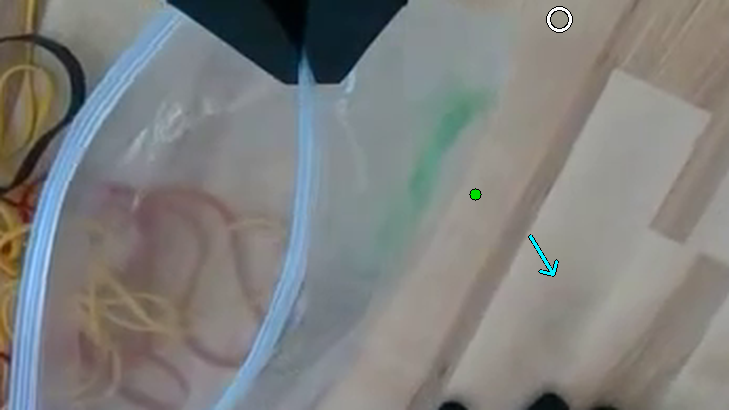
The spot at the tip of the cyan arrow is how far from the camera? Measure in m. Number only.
0.287
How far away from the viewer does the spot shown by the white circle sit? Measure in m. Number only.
0.260
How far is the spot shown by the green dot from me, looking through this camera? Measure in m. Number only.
0.281
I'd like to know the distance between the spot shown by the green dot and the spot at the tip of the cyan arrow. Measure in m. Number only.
0.048
